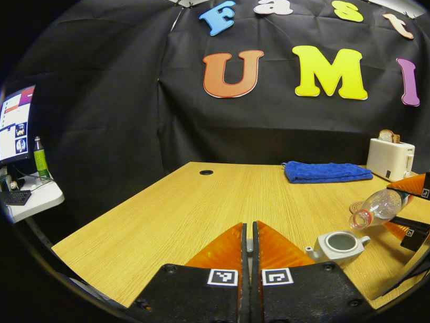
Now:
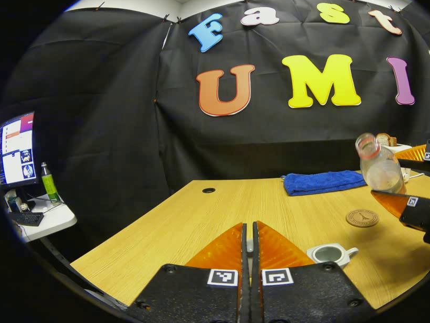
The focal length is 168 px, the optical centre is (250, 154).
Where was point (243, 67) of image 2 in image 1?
[252, 52]
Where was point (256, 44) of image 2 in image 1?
[267, 32]
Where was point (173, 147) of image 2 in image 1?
[172, 128]
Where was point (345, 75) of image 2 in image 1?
[354, 69]
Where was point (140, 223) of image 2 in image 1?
[131, 203]
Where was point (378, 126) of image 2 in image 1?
[383, 122]
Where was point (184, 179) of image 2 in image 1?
[181, 159]
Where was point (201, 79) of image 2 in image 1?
[208, 60]
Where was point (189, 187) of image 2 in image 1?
[185, 169]
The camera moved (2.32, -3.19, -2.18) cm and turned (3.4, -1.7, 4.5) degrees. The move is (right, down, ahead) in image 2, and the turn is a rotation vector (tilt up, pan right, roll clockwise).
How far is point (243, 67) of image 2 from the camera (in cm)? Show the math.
In image 1: (252, 52)
Lens distortion: too large to triangulate
Estimated depth ≈ 75.1 cm
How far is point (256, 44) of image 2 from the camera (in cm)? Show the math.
In image 1: (267, 32)
Lens distortion: too large to triangulate
Estimated depth ≈ 71.7 cm
